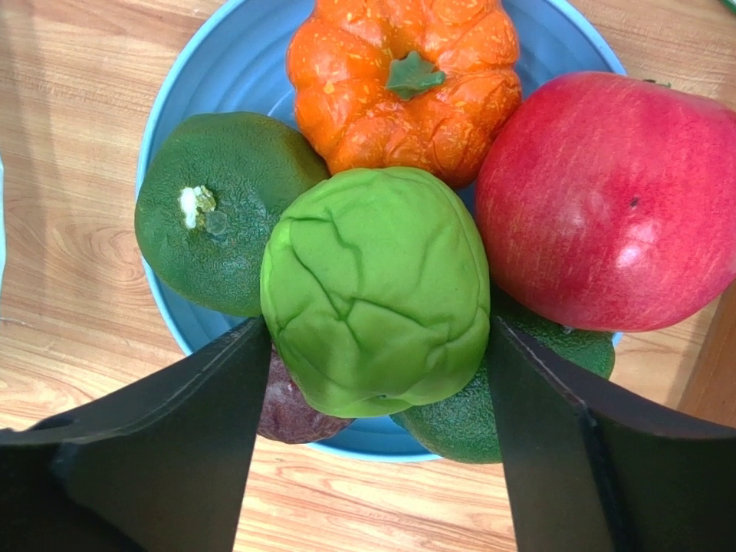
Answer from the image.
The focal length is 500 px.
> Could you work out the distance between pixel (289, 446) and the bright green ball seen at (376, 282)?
Somewhere around 16.0 centimetres.
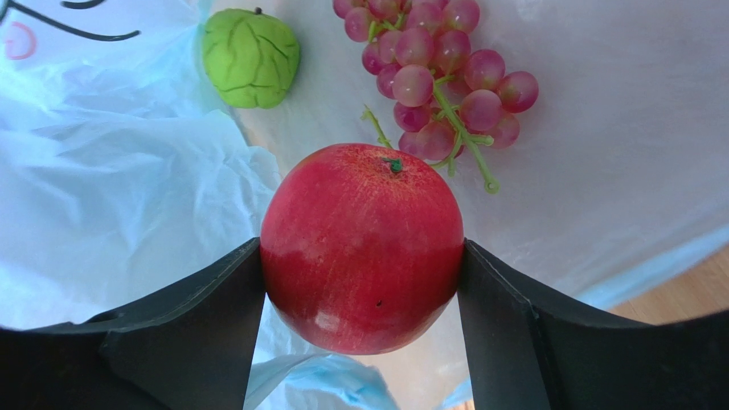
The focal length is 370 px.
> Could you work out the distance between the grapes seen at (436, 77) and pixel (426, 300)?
Somewhere around 11.2 centimetres.
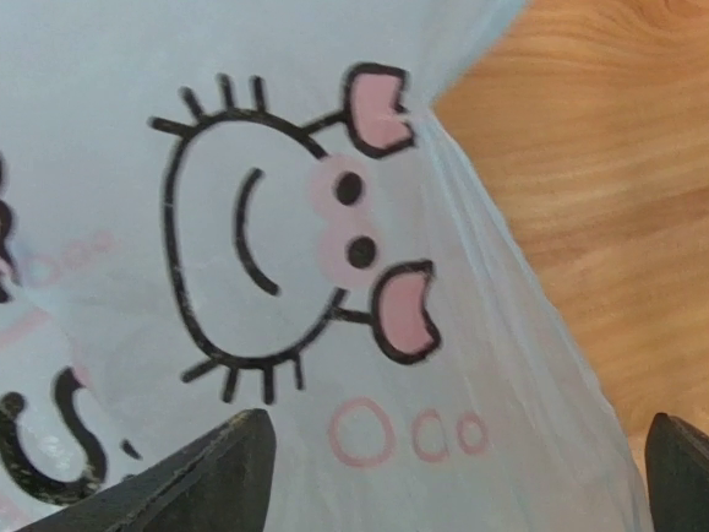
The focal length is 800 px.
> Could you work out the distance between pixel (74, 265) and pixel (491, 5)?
Somewhere around 19.9 centimetres.
